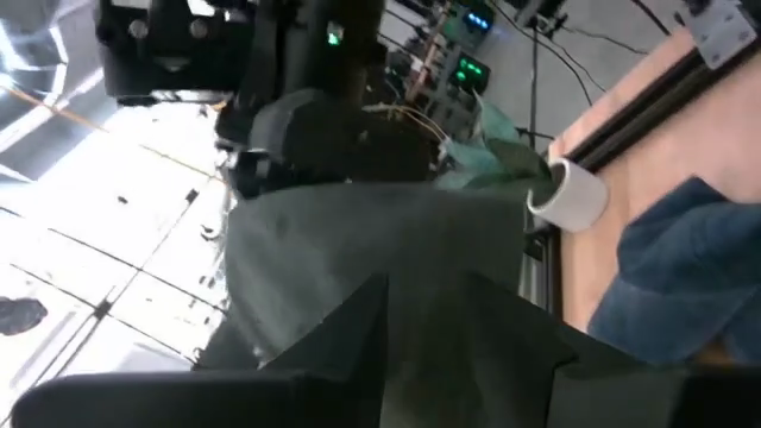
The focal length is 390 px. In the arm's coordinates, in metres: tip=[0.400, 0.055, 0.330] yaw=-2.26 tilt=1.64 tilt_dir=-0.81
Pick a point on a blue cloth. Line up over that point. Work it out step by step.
Blue cloth: at (680, 302)
Going straight down, the gripper lands at: (419, 285)
Gap right in the image ≈ 0.036 m
Gap up in the image ≈ 0.207 m, after correcting for the viewing angle (in raw pixels, the point is below the landing spot)
Image right, in the arm's axes = (cos(yaw), sin(yaw)) = (cos(-2.26), sin(-2.26)) = (-0.636, -0.772)
Image up, in the arm's axes = (-sin(yaw), cos(yaw)) = (0.772, -0.636)
Move = gap right × image right + gap up × image up = 0.036 × (-0.636, -0.772) + 0.207 × (0.772, -0.636) = (0.137, -0.159) m
New position = tip + move = (0.400, 0.055) + (0.137, -0.159) = (0.537, -0.104) m
Length of the move = √(0.137² + (-0.159)²) = 0.210 m
Already lined up (within 0.02 m)? 0.210 ≥ 0.02, so no
